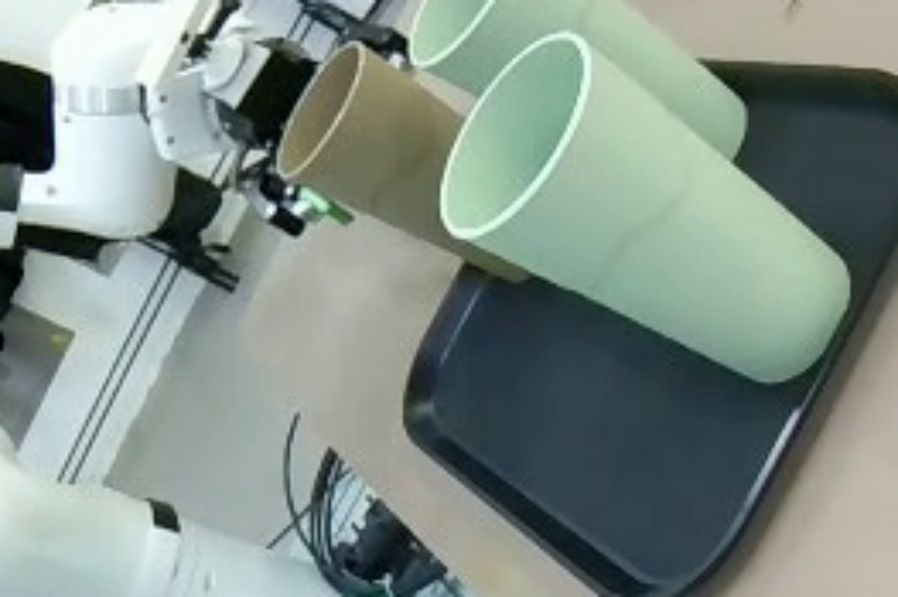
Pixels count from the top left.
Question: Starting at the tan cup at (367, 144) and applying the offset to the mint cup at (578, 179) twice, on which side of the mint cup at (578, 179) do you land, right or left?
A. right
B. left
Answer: A

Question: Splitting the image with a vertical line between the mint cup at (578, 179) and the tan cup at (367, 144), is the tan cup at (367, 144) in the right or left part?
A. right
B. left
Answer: B

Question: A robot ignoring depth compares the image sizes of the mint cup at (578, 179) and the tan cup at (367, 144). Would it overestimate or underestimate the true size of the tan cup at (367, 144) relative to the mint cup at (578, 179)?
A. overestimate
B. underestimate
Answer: B

